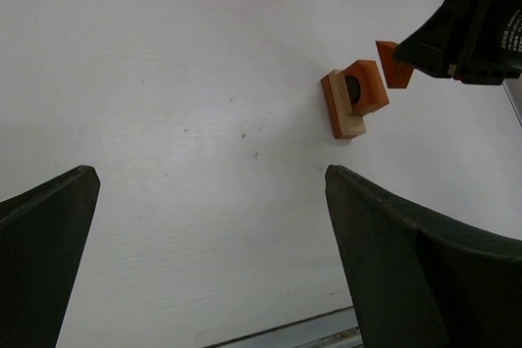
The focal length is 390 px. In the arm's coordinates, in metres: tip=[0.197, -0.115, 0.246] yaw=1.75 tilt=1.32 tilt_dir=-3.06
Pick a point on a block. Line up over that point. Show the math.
Block: at (373, 98)
Where the gripper would land: (124, 246)
Error right in the picture: about 0.261 m
Error up in the picture: about 0.169 m
Picture right, in the arm's axes = (cos(yaw), sin(yaw)) = (cos(1.75), sin(1.75)) = (-0.178, 0.984)
Picture up, in the arm's axes = (-sin(yaw), cos(yaw)) = (-0.984, -0.178)
Move = error right * picture right + error up * picture up = 0.261 * (-0.178, 0.984) + 0.169 * (-0.984, -0.178) = (-0.213, 0.227) m
New position = tip + move = (0.197, -0.115) + (-0.213, 0.227) = (-0.016, 0.112) m
Length of the move = sqrt((-0.213)^2 + 0.227^2) = 0.311 m
Lined up before moving (within 0.02 m)? 0.311 >= 0.02, so no
